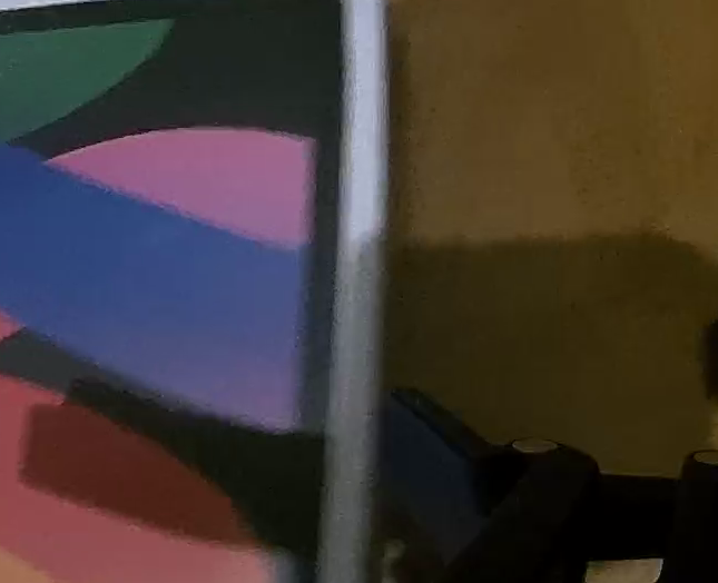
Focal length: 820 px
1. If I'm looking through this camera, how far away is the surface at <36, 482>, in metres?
0.177
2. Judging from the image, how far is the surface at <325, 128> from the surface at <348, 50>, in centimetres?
2.1
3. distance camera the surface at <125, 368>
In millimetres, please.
180
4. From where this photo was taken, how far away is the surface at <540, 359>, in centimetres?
21.5
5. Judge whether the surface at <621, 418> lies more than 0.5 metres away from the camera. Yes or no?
no
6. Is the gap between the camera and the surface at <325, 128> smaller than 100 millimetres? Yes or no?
no
